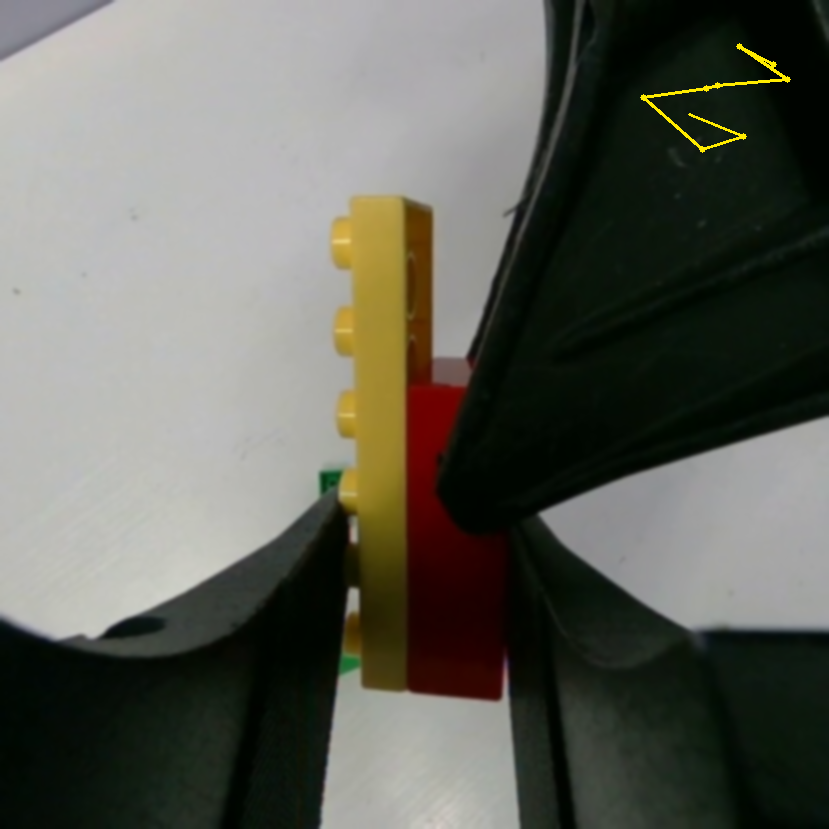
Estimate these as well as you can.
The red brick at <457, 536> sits 0.13 m from the camera.
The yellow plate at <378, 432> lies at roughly 0.12 m from the camera.
